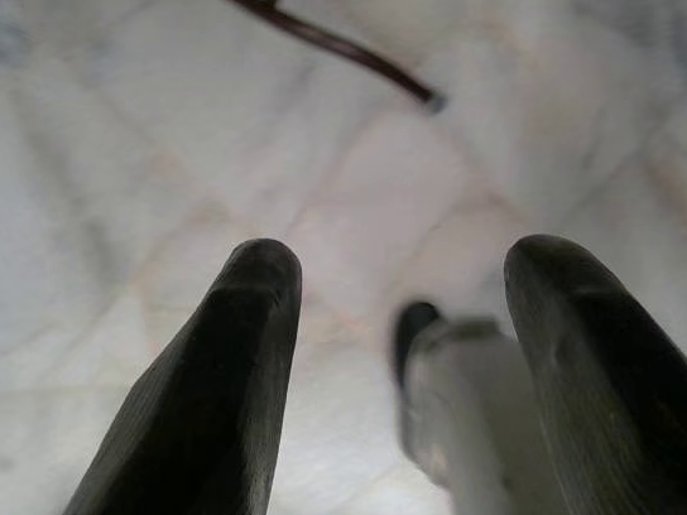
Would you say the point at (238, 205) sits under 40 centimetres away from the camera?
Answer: no
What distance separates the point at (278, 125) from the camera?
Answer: 67.3 centimetres
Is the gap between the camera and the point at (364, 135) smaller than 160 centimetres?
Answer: yes
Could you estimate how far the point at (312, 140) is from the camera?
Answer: 67.0 centimetres
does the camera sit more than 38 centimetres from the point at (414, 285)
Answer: yes
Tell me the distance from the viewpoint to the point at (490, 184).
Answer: 64.4 centimetres
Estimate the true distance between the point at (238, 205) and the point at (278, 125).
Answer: 11.6 centimetres
